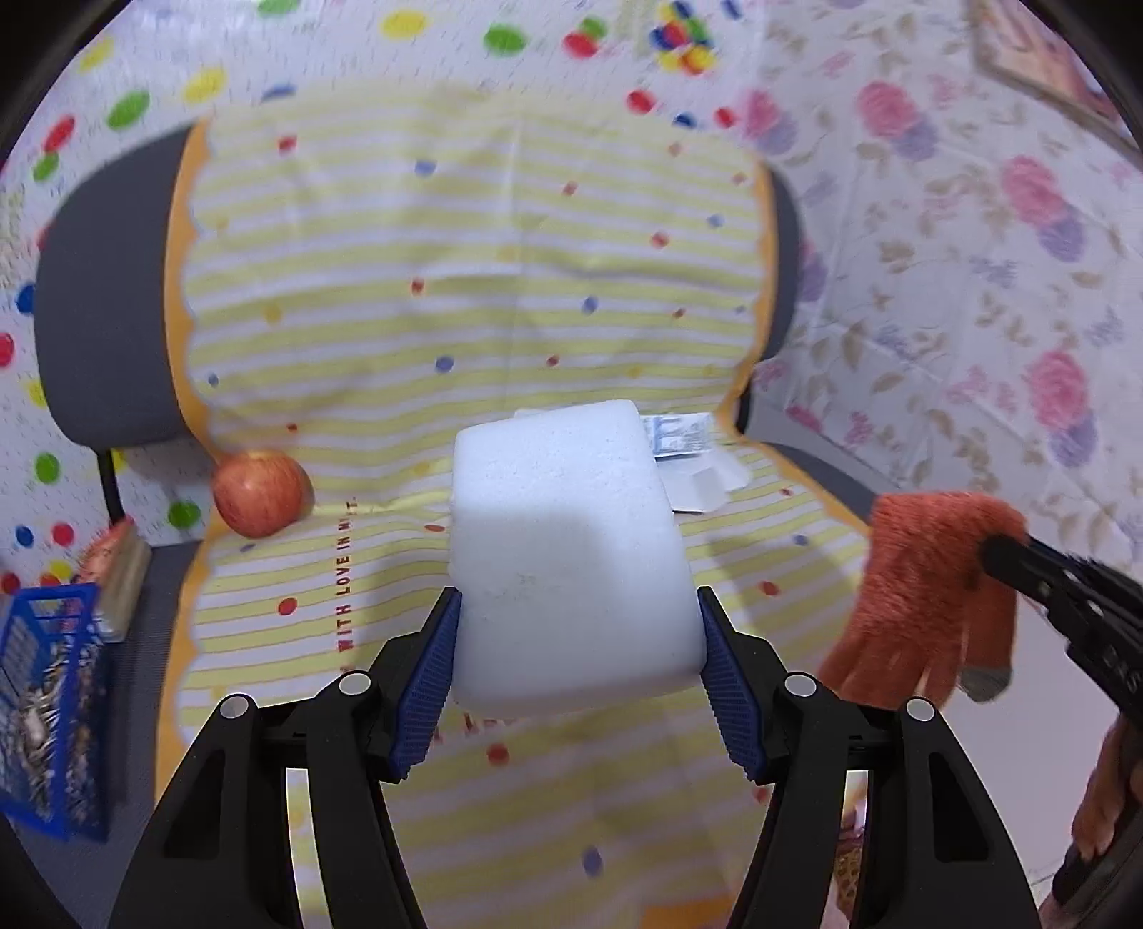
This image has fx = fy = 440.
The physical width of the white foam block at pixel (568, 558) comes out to 6.7 centimeters.
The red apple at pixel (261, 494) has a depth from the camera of 26.5 centimeters.
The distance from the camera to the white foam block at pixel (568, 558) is 12.0 centimeters.
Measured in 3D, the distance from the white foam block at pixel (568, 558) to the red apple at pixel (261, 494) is 27.2 centimeters.
